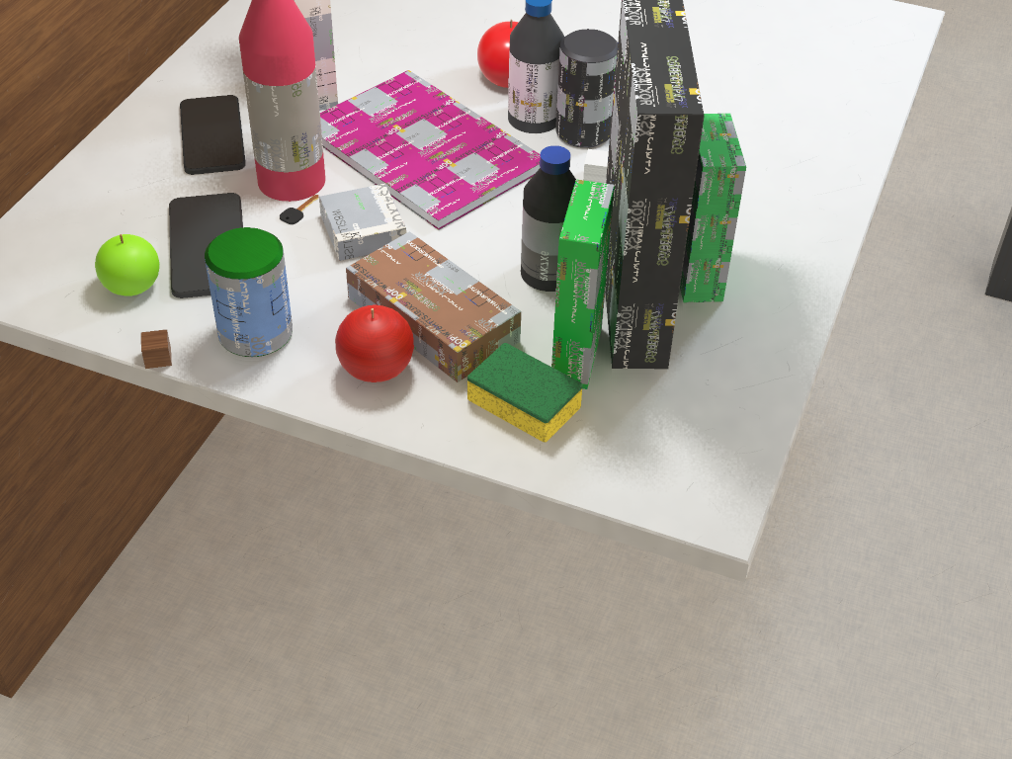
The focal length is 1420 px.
- the box located at (x=582, y=279) range from camera: 1.28 m.
- the cube located at (x=156, y=349) to the box located at (x=582, y=279) straight line: 0.42 m.
- the cube located at (x=156, y=349) distance to camera: 1.37 m.
- d(the spot at (x=687, y=209), the spot at (x=856, y=42)): 0.70 m.
- distance from camera to the spot at (x=851, y=705): 2.06 m.
- nearer to lens (the spot at (x=856, y=42) / the spot at (x=355, y=362)): The spot at (x=355, y=362).
